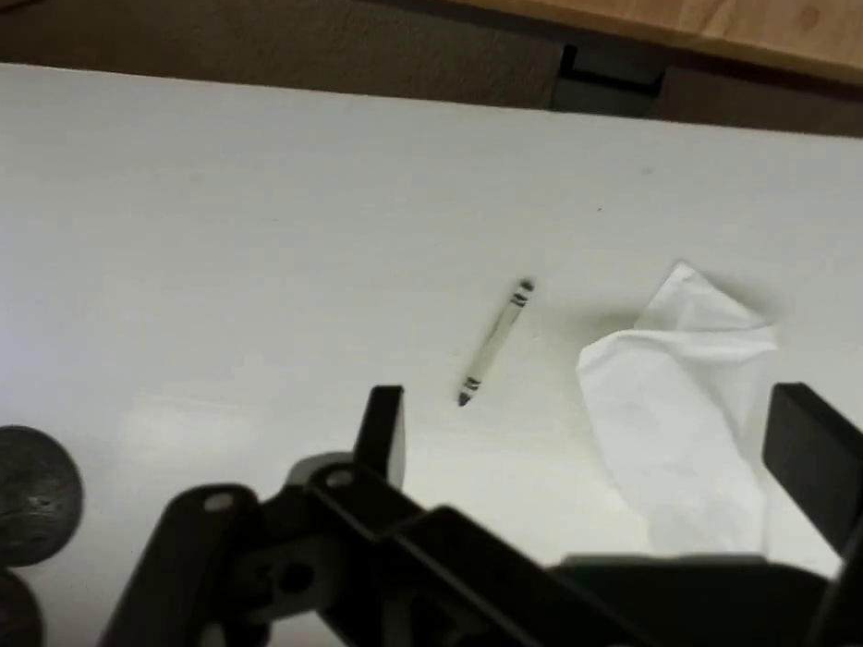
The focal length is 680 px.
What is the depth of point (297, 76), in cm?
118.8
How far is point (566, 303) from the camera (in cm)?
43.1
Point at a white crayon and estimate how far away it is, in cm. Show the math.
Location: (492, 345)
Opposite edges: (458, 404), (530, 278)
Size in the image = sqrt((530 - 458)^2 + (404 - 278)^2) = 145 px
Physical size: about 9.3 cm
Depth = focal length * physical size / size in the image = 680 * 9.3 / 145 = 43.6 cm
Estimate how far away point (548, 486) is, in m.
0.444
